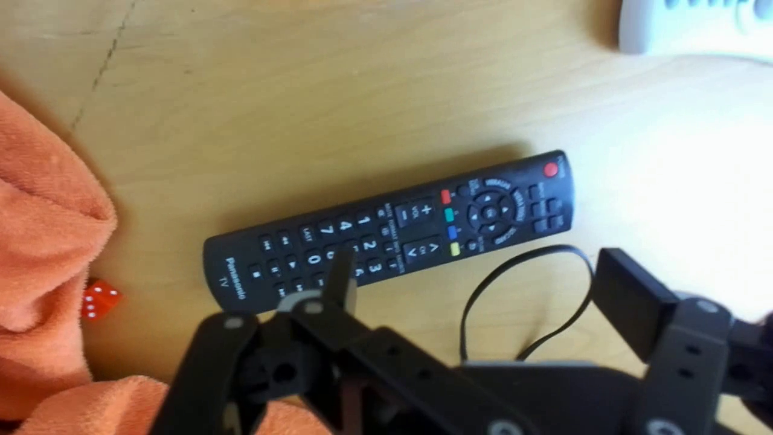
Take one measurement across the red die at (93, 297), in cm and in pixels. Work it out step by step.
Physical size ~ 1.8 cm
Opposite edges: (85, 289), (107, 311)
Size in the image = sqrt((107 - 85)**2 + (311 - 289)**2) = 31 px
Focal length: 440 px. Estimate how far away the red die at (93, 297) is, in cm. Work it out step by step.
Depth = focal length * physical size / size in the image = 440 * 1.8 / 31 = 25.5 cm
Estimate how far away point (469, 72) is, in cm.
25.7
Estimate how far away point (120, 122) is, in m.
0.236
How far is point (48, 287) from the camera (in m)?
0.221
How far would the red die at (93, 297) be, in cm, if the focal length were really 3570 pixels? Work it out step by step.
Depth = focal length * physical size / size in the image = 3570 * 1.8 / 31 = 207.3 cm
